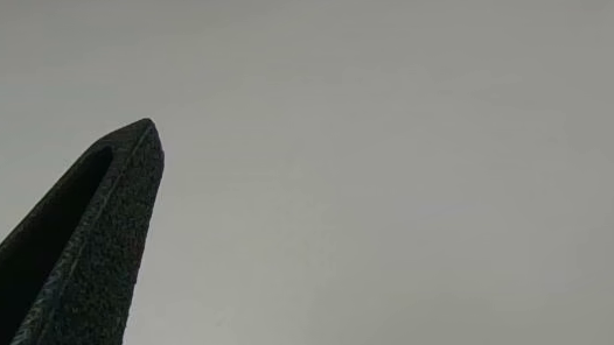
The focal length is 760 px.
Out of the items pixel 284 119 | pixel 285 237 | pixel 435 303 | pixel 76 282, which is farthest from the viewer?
pixel 284 119

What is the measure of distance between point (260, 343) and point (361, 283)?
0.136 ft

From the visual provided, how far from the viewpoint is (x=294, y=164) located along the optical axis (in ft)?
1.07

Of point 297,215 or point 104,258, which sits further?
point 297,215

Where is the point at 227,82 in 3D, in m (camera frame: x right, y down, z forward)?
(-0.038, -0.045, 0.378)

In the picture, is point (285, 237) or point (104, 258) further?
point (285, 237)

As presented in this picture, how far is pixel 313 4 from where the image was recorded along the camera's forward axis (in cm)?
43.0

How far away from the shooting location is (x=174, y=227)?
30.7 cm

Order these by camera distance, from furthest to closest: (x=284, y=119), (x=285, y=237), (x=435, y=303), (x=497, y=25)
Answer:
1. (x=497, y=25)
2. (x=284, y=119)
3. (x=285, y=237)
4. (x=435, y=303)

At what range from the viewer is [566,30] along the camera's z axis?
1.257 ft

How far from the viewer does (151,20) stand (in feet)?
1.42

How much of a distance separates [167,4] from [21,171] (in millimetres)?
146

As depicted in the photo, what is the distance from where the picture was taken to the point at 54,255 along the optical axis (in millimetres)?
98

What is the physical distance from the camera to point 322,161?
1.071 feet

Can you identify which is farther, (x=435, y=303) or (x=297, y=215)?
(x=297, y=215)

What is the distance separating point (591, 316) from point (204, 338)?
0.437 feet

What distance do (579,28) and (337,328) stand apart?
224 mm

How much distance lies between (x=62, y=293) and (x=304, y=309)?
0.605 feet

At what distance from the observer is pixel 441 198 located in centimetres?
30.1

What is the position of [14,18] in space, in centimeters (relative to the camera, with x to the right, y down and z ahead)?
(-16.3, -8.8, 44.9)

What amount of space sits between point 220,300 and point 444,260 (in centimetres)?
8.3

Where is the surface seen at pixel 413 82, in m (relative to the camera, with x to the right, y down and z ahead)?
(0.053, -0.044, 0.362)

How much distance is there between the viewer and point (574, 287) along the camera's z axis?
26.0cm
